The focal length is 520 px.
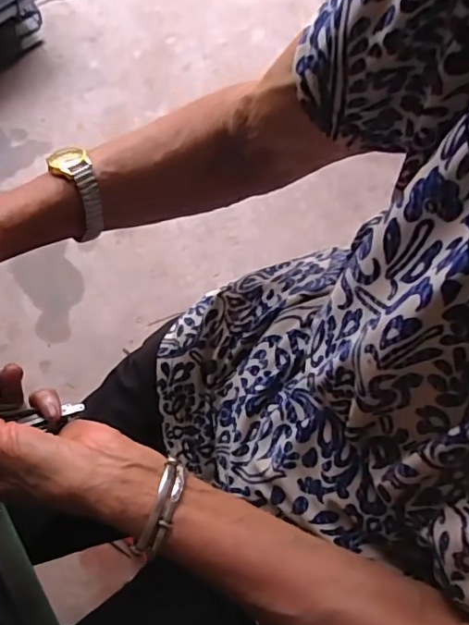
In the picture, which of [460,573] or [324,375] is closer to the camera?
[460,573]

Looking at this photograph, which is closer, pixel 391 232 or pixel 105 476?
pixel 105 476

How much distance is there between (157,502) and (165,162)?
243mm

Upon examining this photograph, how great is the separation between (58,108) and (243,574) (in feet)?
4.334

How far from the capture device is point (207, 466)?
45.9 cm

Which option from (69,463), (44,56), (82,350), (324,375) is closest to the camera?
(69,463)

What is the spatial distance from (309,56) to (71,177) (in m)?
0.155

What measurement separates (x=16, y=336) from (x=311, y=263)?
2.491ft

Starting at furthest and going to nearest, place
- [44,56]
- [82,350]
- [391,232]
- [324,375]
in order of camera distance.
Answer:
[44,56] → [82,350] → [324,375] → [391,232]

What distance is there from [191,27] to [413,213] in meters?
1.414

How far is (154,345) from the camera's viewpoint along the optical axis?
50.0 centimetres

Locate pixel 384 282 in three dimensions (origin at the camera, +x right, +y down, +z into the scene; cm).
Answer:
(7.0, -0.8, 30.1)

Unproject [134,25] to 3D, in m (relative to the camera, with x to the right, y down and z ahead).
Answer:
(-0.280, -0.684, 1.507)

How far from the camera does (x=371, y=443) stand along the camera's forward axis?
12.76 inches

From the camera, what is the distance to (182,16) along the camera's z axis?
1.543 meters

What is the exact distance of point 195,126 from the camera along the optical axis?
0.411 meters

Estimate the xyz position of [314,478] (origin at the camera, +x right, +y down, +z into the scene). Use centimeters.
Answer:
(5.2, 11.7, 35.9)

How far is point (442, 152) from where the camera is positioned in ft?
0.863

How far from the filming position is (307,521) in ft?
1.180

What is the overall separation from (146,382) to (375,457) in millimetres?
230

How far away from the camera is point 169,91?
1.428m

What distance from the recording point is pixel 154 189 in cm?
40.6

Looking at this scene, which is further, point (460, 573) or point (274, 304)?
point (274, 304)
